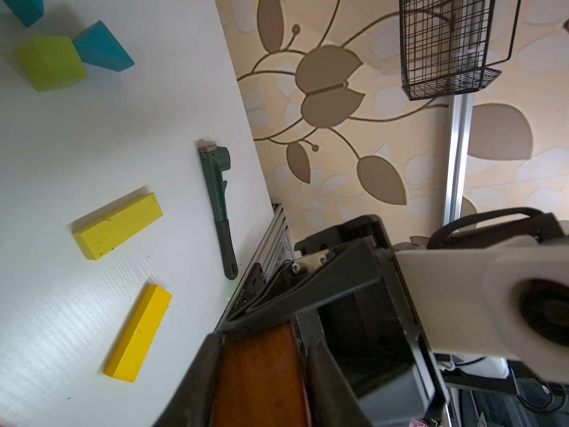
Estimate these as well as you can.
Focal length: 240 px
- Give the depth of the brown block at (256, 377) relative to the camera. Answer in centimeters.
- 7.9cm.
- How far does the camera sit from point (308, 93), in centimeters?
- 53.9cm.
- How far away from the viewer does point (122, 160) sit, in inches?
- 9.8in.
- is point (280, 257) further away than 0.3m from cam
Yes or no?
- Yes.
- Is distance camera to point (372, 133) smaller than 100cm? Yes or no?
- Yes.
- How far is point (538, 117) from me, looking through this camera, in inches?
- 18.1in.
